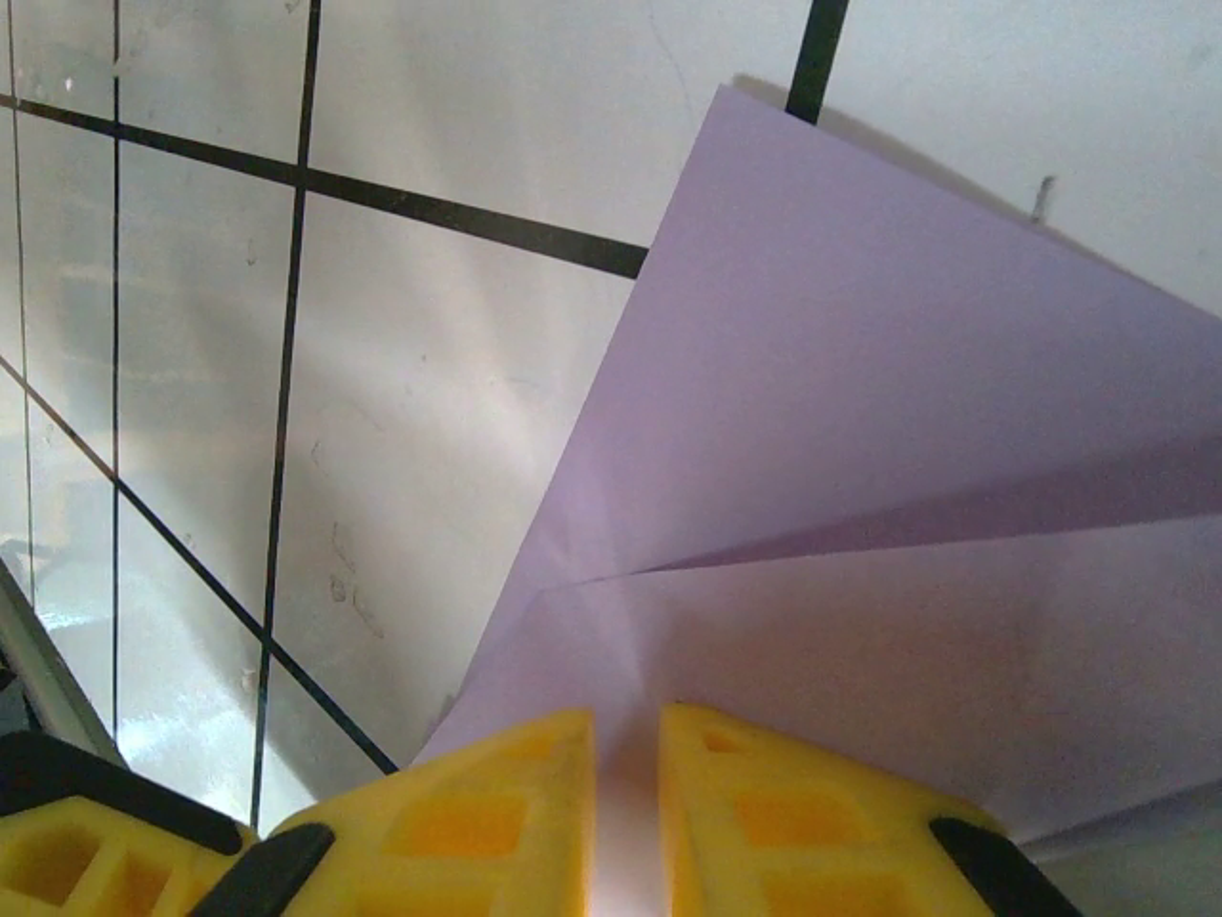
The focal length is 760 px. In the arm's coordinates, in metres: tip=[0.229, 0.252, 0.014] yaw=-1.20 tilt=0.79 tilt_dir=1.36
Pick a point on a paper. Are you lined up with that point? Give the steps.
Paper: at (898, 423)
Going straight down, the gripper lands at: (651, 732)
Offset right in the image ~ 0.031 m
Offset up in the image ~ 0.039 m
Image right, in the arm's axes = (cos(yaw), sin(yaw)) = (cos(-1.20), sin(-1.20)) = (0.362, -0.932)
Image up, in the arm's axes = (-sin(yaw), cos(yaw)) = (0.932, 0.362)
Move = offset right * image right + offset up * image up = 0.031 * (0.362, -0.932) + 0.039 * (0.932, 0.362) = (0.048, -0.015) m
Goal = tip + move = (0.229, 0.252) + (0.048, -0.015) = (0.277, 0.237) m
Length of the move = sqrt(0.048**2 + (-0.015)**2) = 0.050 m
Lined up (within 0.02 m)? 0.050 >= 0.02, so no
